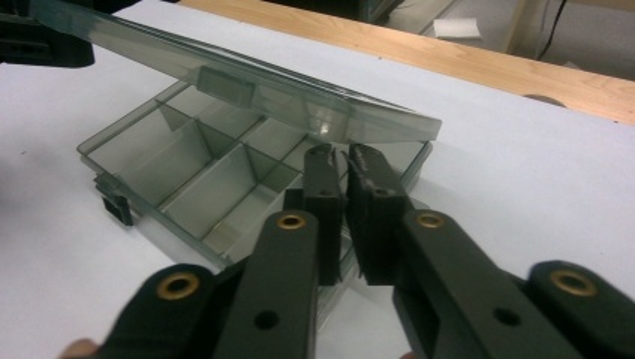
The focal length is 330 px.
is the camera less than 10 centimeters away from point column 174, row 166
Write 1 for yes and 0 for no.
0
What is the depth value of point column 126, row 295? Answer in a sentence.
From the lens, point column 126, row 295 is about 19.1 centimeters away.
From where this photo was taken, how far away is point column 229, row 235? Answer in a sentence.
The estimated depth of point column 229, row 235 from the camera is 21.1 centimeters.
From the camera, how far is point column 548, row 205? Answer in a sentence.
By my estimate, point column 548, row 205 is 20.7 centimeters from the camera.
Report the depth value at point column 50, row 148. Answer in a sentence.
Point column 50, row 148 is at a depth of 28.6 centimeters.
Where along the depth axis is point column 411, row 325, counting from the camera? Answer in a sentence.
Point column 411, row 325 lies at roughly 7.1 centimeters from the camera.
